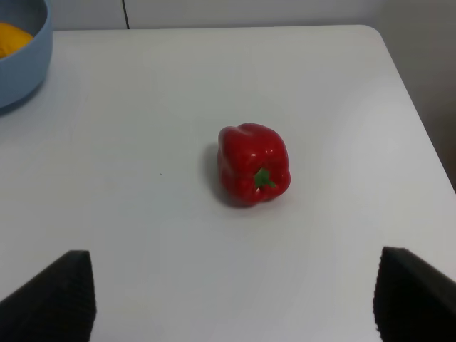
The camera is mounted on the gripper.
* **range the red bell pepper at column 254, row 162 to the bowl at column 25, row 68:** 286 millimeters
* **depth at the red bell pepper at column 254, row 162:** 431 millimeters
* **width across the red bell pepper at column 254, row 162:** 74 millimeters
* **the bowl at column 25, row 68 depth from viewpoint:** 493 millimeters
